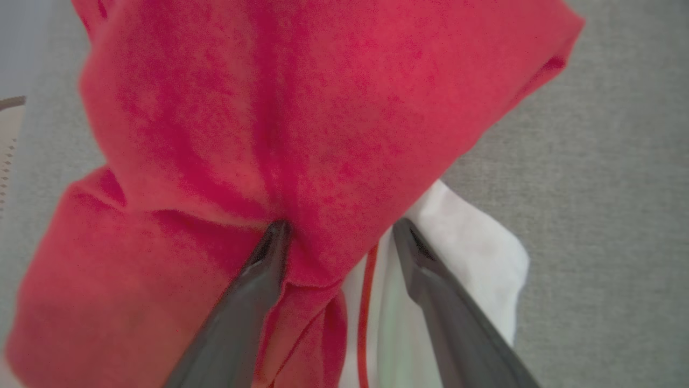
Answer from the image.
> Is point (624, 299) less than 47 mm out from the lens?
no
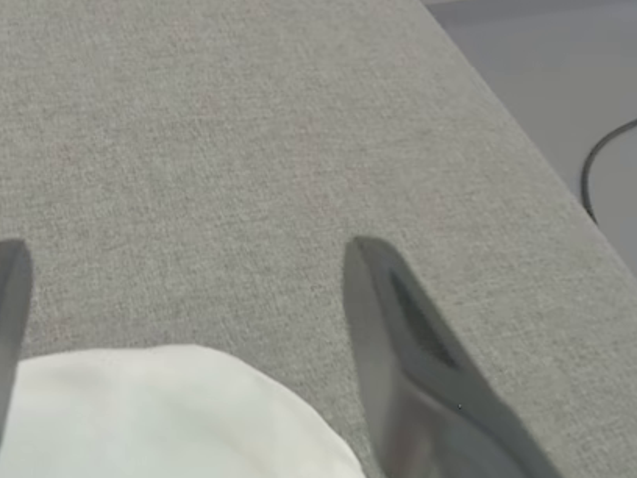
> Is point (217, 411) less than 100 mm out from the lens?
no
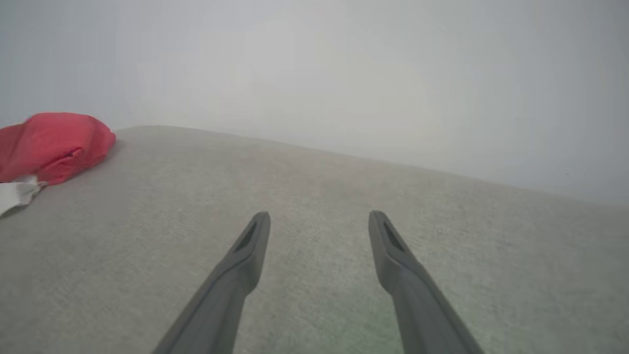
> Is the pale wall at (344, 73) less than 560 mm out from the lens?
yes
